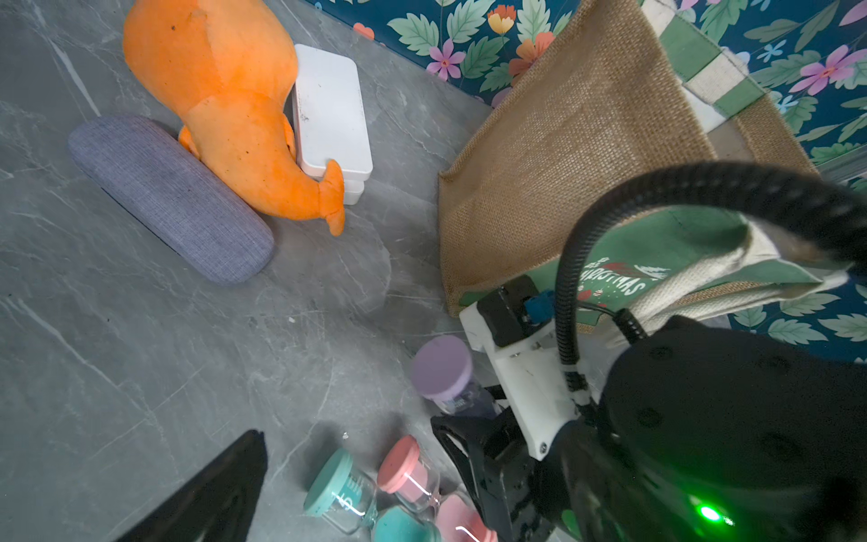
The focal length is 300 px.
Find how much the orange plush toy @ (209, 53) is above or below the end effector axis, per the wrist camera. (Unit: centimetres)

12.3 cm up

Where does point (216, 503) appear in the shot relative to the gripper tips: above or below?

below

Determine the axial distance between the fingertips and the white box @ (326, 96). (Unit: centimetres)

27.7 cm

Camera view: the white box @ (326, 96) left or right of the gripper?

left

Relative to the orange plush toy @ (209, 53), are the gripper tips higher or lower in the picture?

lower

